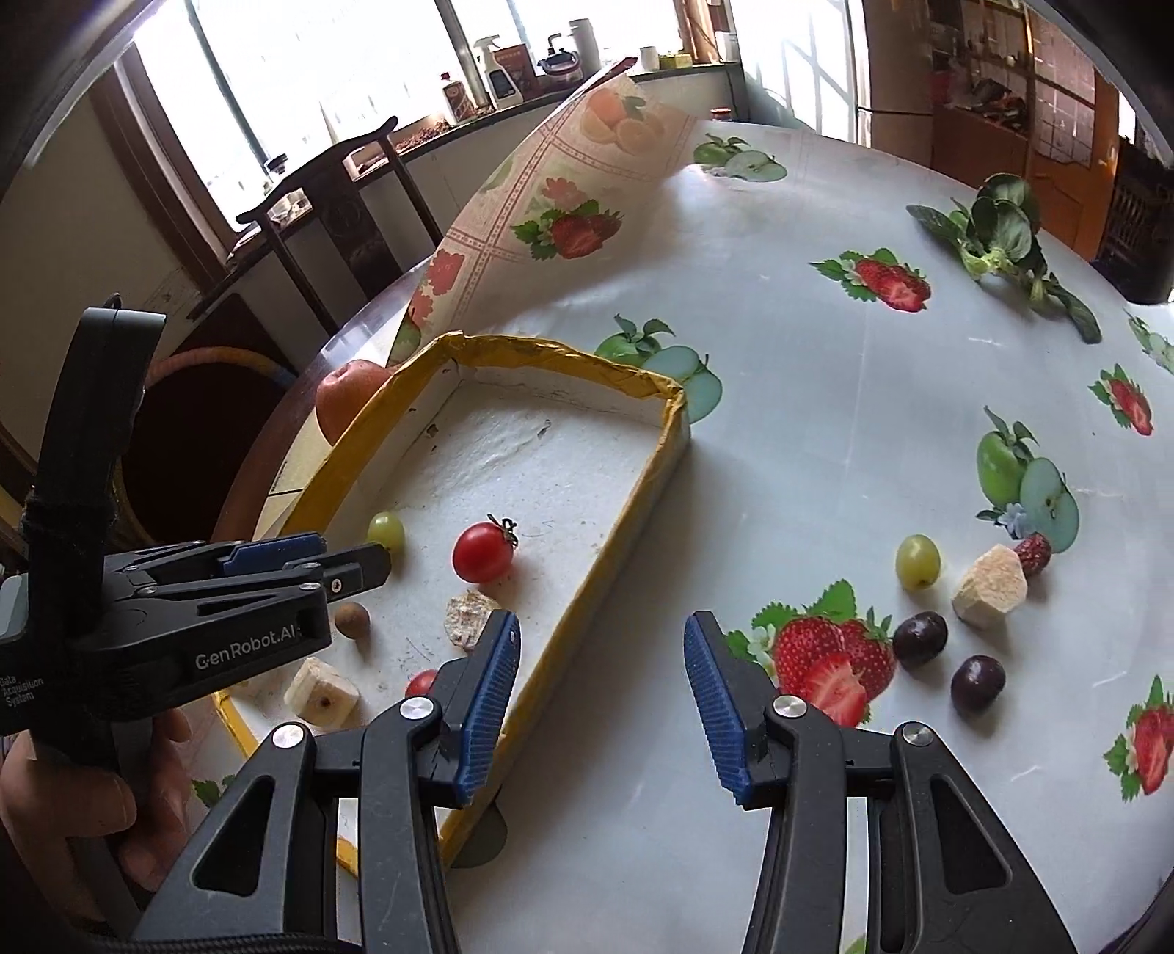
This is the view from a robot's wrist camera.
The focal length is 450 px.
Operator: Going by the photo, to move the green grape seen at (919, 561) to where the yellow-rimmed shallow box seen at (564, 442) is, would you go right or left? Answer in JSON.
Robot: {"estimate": "left"}
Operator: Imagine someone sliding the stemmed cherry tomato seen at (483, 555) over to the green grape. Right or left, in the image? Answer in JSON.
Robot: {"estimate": "right"}
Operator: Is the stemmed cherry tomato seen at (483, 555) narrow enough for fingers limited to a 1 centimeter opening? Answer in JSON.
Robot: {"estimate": false}
